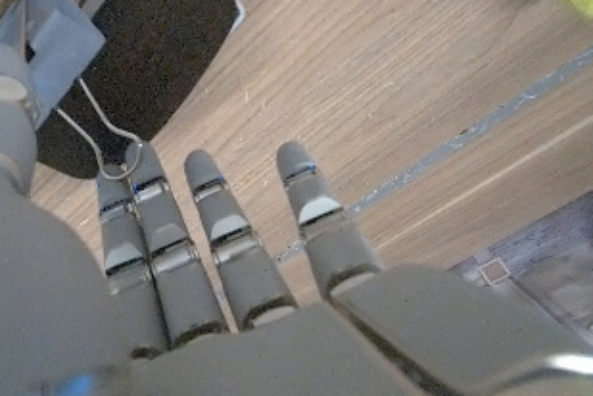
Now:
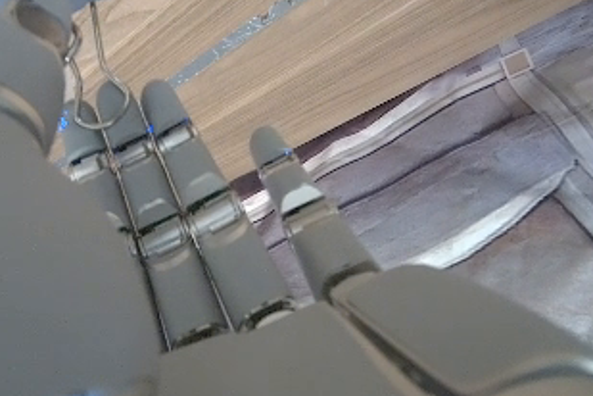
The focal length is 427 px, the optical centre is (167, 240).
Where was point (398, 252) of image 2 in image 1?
out of view
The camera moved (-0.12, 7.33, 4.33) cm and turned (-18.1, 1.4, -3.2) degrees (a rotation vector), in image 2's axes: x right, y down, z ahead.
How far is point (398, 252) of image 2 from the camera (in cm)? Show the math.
Match in image 1: out of view, so can't triangulate
Depth by eye ≈ 53.5 cm
